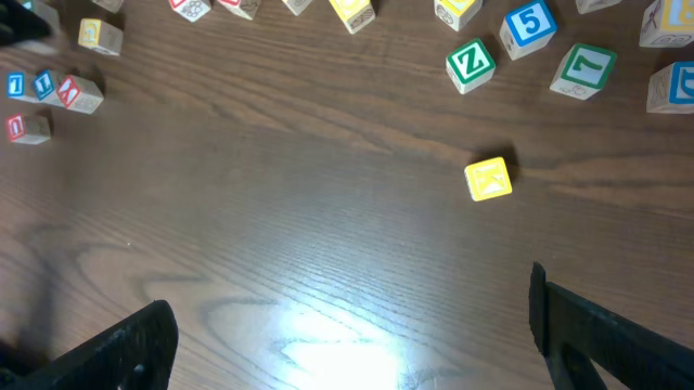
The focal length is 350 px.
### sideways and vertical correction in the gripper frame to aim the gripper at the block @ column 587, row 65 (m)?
Right by 0.184m, up by 0.050m.

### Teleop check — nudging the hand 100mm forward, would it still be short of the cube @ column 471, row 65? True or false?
True.

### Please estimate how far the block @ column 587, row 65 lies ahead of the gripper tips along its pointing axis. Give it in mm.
211mm.

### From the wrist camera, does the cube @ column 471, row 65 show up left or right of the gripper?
Right.

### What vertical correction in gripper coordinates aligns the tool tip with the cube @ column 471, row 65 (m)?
Up by 0.047m.

